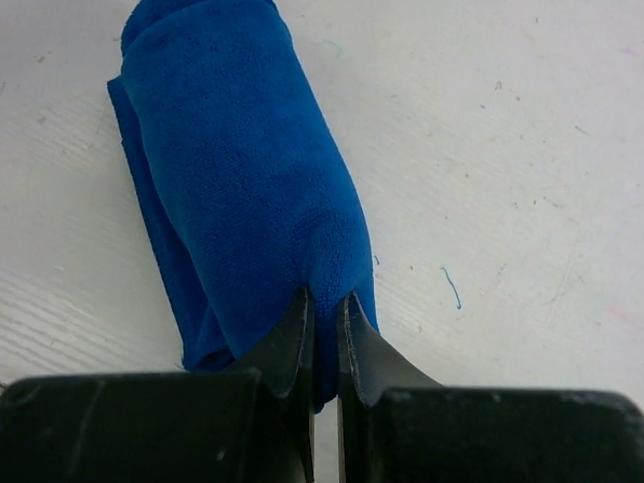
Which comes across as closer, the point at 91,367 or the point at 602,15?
the point at 91,367

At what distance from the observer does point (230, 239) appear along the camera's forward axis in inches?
5.73

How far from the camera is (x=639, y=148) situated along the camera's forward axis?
27.6cm

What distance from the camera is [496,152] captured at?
25.2 centimetres

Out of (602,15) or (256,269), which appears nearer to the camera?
(256,269)

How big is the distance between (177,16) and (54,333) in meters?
0.140

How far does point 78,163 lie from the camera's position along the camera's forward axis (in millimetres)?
202

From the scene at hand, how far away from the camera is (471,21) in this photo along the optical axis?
0.889 feet

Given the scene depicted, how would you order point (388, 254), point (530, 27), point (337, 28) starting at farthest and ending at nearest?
point (530, 27), point (337, 28), point (388, 254)

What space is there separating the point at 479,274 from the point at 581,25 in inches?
7.90

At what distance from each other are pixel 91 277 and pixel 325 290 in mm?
120

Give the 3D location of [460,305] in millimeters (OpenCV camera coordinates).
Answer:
(74, 34, 225)

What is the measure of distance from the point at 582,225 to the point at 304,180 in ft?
0.639

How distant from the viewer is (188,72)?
15.6cm

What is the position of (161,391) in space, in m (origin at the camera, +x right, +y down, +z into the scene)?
(-0.013, 0.012, 0.033)

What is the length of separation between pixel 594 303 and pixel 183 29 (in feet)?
0.834

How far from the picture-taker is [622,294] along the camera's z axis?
24.8 centimetres

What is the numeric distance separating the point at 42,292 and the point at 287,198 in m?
0.123

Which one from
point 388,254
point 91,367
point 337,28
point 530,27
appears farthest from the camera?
point 530,27

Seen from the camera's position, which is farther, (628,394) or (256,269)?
(628,394)

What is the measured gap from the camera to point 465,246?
0.767ft

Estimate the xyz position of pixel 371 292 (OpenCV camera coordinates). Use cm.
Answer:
(1.7, 1.8, 15.1)

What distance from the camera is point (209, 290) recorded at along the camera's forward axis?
14.9cm
